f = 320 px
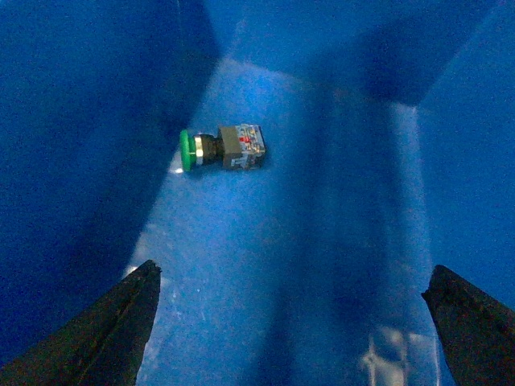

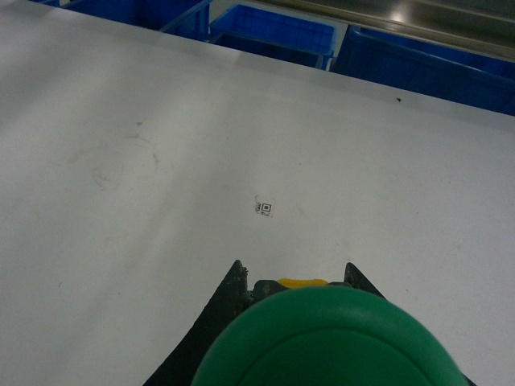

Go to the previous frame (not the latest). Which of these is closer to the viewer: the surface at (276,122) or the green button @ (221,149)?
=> the green button @ (221,149)
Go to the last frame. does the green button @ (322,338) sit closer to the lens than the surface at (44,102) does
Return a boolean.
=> true
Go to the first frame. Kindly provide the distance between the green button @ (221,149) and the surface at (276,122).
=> 3.7 inches
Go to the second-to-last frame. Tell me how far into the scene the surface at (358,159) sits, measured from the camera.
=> 14.9 inches
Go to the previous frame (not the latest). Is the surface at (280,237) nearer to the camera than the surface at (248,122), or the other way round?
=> the surface at (280,237)
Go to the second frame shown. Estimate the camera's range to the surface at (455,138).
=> 14.3 inches
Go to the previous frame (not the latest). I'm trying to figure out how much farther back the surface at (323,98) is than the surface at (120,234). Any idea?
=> 5.1 inches
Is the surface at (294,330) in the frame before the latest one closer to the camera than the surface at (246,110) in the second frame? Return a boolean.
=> true
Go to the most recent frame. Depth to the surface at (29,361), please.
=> 7.7 inches
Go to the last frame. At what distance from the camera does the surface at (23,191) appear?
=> 10.3 inches
